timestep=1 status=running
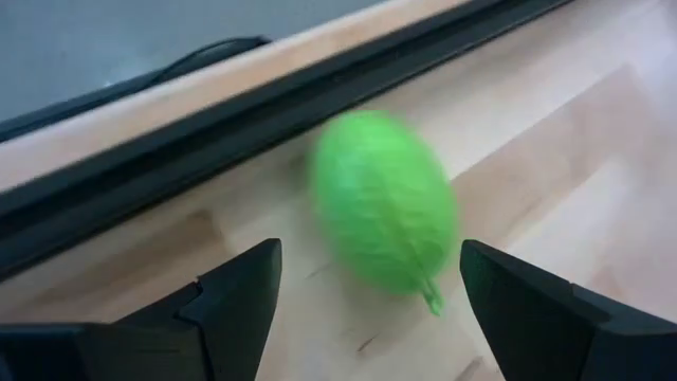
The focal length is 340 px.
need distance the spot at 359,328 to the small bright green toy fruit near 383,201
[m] 0.063 m
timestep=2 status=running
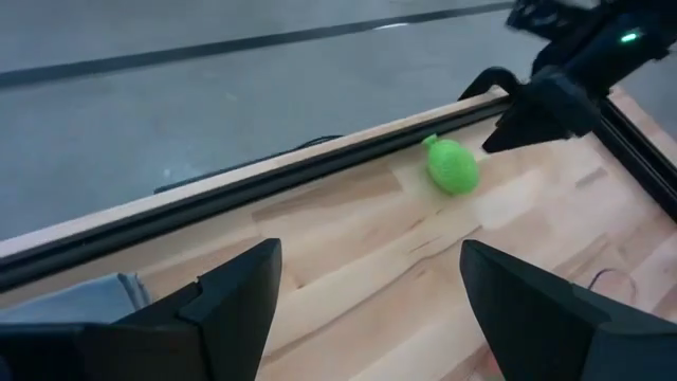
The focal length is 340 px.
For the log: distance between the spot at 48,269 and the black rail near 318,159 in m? roughly 0.252 m
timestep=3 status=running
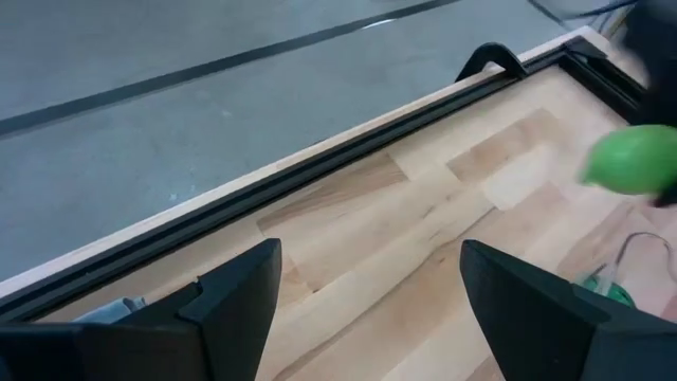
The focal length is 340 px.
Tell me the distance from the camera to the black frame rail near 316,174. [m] Close to 0.358 m.
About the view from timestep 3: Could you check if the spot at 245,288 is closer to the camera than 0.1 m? Yes
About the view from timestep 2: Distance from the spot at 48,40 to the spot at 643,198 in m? ~1.915 m
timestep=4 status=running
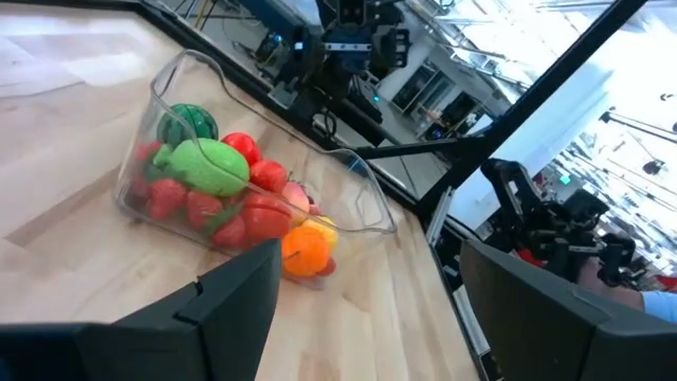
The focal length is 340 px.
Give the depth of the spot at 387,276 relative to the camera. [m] Maybe 0.396 m.
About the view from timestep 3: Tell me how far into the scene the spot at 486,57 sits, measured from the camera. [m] The depth is 0.508 m.
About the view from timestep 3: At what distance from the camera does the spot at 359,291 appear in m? Roughly 0.311 m from the viewpoint.
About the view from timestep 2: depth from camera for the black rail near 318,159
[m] Roughly 0.374 m.
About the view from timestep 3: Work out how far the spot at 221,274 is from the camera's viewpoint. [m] Roughly 0.078 m.
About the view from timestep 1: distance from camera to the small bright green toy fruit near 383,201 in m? 0.108 m.
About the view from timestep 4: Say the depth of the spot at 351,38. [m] Around 0.521 m.
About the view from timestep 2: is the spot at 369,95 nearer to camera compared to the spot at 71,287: No
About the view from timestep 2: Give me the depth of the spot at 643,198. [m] It's 0.520 m away.
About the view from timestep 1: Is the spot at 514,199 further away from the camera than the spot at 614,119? No
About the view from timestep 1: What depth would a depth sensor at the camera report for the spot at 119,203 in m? Depth: 0.112 m.
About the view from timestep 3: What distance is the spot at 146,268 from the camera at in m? I'd say 0.287 m.
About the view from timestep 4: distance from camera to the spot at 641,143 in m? Approximately 3.362 m.
